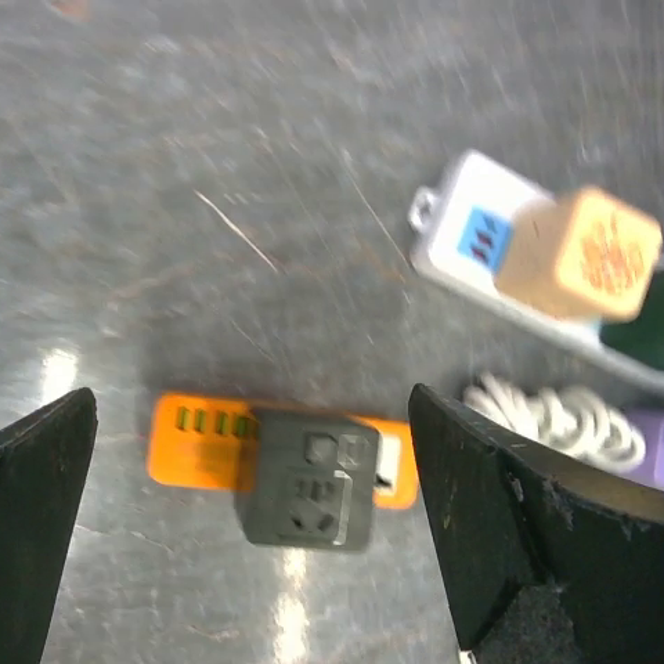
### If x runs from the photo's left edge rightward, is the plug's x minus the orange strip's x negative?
no

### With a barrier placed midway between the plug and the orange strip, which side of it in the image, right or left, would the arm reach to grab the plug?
right

